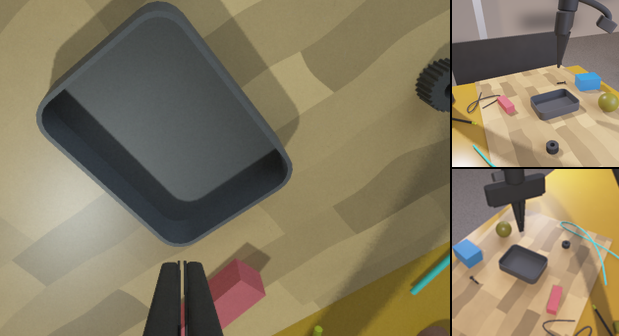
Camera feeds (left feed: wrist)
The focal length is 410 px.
* **forward gripper travel left to the gear at (439, 79) (inches):** 4.8
* **TCP vertical move in camera frame for the gear at (439, 79):** up
* **Vertical fingertip aim correction toward the block at (232, 292) (wrist cam):** down
* **Euclidean distance to the tray at (164, 128) from fingertips (inches):** 5.2
* **fingertip advance needed to reach the block at (232, 292) (inches):** 5.1
* **fingertip-to-gear at (439, 79) lateral offset (inches; use signs: + is right):** 5.9
